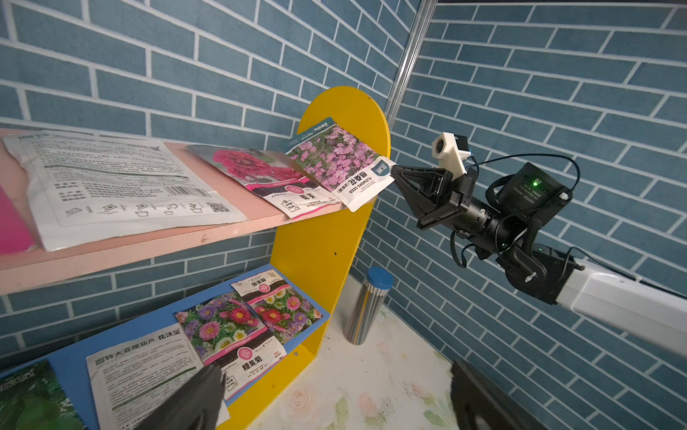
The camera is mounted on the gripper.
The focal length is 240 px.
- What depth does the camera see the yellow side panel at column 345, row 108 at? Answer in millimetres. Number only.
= 413
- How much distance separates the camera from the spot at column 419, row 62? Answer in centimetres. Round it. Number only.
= 72
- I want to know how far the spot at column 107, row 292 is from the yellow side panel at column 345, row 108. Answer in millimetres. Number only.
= 536
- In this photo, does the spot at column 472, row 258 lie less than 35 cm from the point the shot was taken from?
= No.
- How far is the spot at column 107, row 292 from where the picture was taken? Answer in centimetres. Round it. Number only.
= 45
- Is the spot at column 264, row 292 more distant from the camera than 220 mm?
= Yes.
